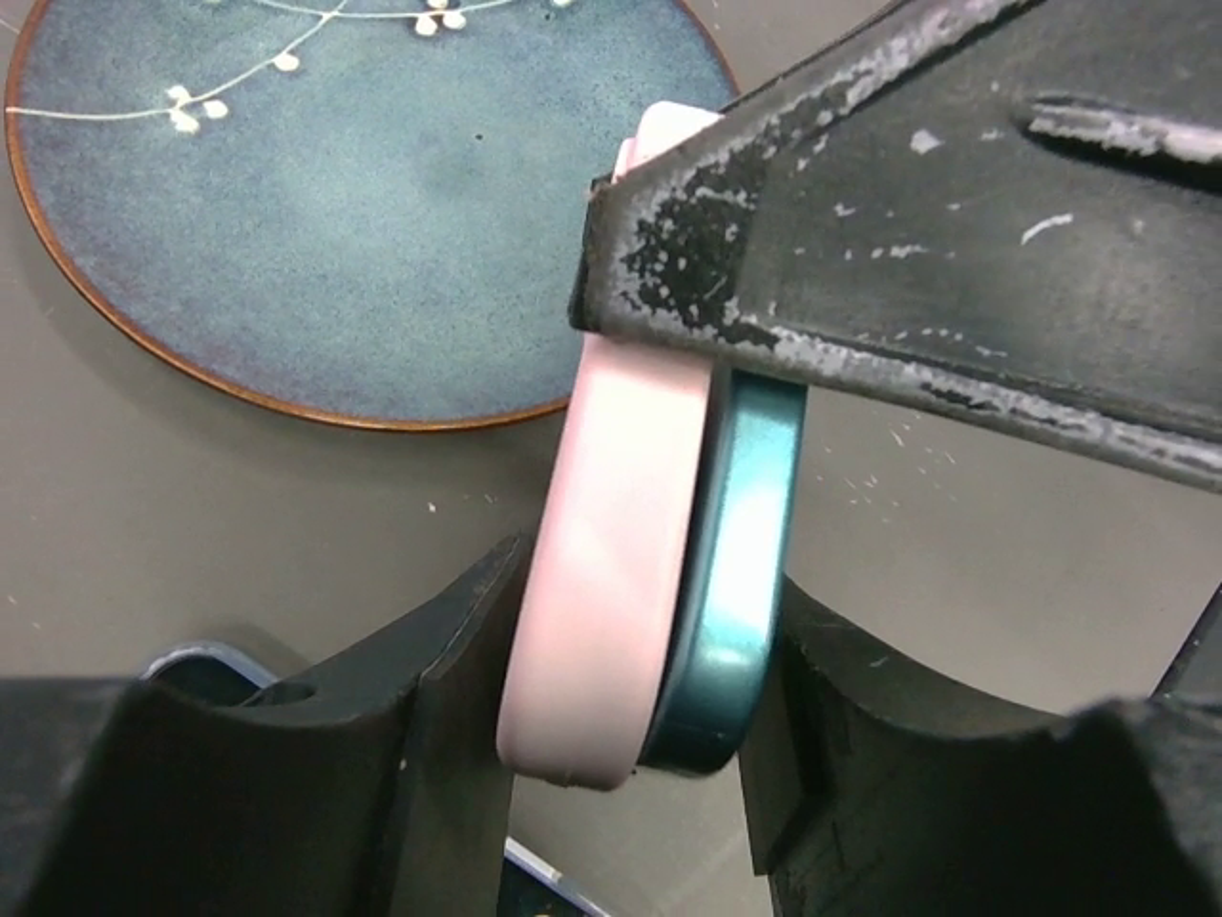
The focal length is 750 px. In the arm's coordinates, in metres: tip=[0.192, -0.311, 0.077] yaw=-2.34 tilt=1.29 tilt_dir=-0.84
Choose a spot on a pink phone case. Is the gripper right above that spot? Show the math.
Pink phone case: at (611, 518)
Going straight down, the gripper lands at: (625, 555)
Offset right in the picture ≈ -0.019 m
Offset up in the picture ≈ -0.020 m (measured parallel to the ground, though from here the point appears above the landing spot)
Picture right, in the arm's axes = (cos(yaw), sin(yaw)) = (cos(-2.34), sin(-2.34)) = (-0.696, -0.718)
Picture up, in the arm's axes = (-sin(yaw), cos(yaw)) = (0.718, -0.696)
Move = offset right × picture right + offset up × picture up = -0.019 × (-0.696, -0.718) + (-0.020) × (0.718, -0.696) = (-0.001, 0.028) m
New position = tip + move = (0.192, -0.311) + (-0.001, 0.028) = (0.191, -0.283) m
Length of the move = √((-0.001)² + 0.028²) = 0.028 m
Lined up (within 0.02 m)? 0.028 ≥ 0.02, so no
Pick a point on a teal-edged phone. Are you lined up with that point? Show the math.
Teal-edged phone: at (736, 554)
Going straight down, the gripper lands at: (625, 555)
Offset right in the picture ≈ -0.007 m (measured parallel to the ground, though from here the point appears right of the landing spot)
Offset up in the picture ≈ -0.023 m
Picture right, in the arm's axes = (cos(yaw), sin(yaw)) = (cos(-2.34), sin(-2.34)) = (-0.696, -0.718)
Picture up, in the arm's axes = (-sin(yaw), cos(yaw)) = (0.718, -0.696)
Move = offset right × picture right + offset up × picture up = -0.007 × (-0.696, -0.718) + (-0.023) × (0.718, -0.696) = (-0.012, 0.021) m
New position = tip + move = (0.192, -0.311) + (-0.012, 0.021) = (0.180, -0.290) m
Length of the move = √((-0.012)² + 0.021²) = 0.024 m
Lined up (within 0.02 m)? 0.024 ≥ 0.02, so no
